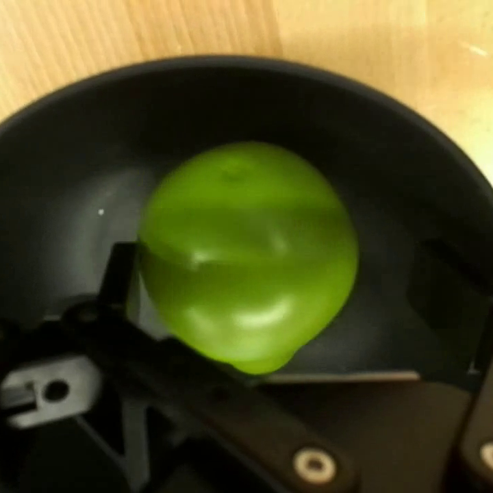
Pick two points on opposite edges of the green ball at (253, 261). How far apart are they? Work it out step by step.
Physical size ≈ 6.6 cm
Edge pixels: (172, 172), (318, 332)
Apparent size = √((318 − 172)² + (332 − 172)²) = 217 px
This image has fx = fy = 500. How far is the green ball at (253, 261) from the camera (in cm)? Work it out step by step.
Depth = focal length × physical size / apparent size = 500 × 6.6 / 217 = 15.2 cm
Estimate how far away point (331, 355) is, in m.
0.200
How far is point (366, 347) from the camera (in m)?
0.194
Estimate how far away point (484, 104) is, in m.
0.164
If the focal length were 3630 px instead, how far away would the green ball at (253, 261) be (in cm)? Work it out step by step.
Depth = focal length × physical size / apparent size = 3630 × 6.6 / 217 = 110.4 cm
